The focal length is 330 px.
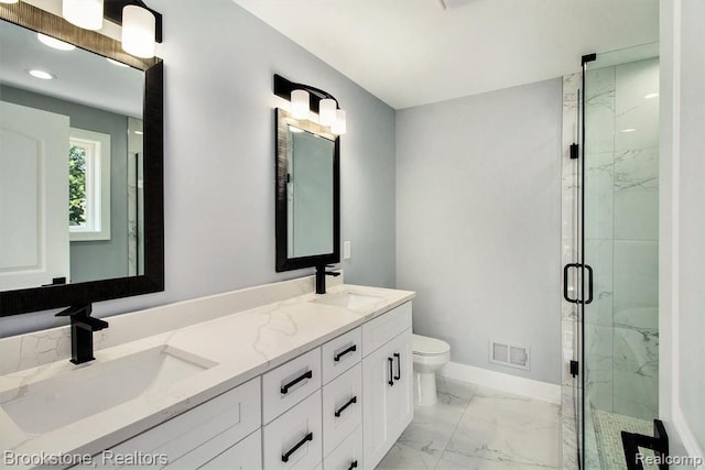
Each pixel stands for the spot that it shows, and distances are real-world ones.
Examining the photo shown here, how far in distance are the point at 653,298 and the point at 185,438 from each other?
2.24 m

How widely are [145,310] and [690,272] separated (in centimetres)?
148

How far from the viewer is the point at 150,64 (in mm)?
1255

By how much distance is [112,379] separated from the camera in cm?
100

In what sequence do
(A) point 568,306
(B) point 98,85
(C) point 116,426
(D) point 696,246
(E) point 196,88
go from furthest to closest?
(A) point 568,306
(E) point 196,88
(B) point 98,85
(C) point 116,426
(D) point 696,246

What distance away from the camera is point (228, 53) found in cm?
155

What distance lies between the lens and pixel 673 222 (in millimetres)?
532

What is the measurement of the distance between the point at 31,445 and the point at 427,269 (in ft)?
8.63

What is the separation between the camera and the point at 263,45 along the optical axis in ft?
5.67

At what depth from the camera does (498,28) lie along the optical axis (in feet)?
5.90

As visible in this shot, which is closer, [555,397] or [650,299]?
[650,299]

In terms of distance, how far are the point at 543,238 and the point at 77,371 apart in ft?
8.87

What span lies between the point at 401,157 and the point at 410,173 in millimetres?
173

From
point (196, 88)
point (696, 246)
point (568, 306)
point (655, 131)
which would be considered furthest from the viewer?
point (568, 306)

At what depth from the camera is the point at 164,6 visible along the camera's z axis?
129cm

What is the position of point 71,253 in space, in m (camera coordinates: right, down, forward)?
(-0.92, 0.06, 1.06)

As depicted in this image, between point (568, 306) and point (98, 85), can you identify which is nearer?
point (98, 85)

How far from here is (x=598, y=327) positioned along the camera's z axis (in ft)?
6.56

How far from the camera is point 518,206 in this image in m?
2.53

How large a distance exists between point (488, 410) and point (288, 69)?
260cm

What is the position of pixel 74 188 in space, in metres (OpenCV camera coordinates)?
(-0.91, -0.15, 1.07)

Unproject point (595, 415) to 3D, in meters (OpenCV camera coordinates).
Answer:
(1.39, 1.03, 1.87)

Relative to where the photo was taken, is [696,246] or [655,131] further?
[655,131]
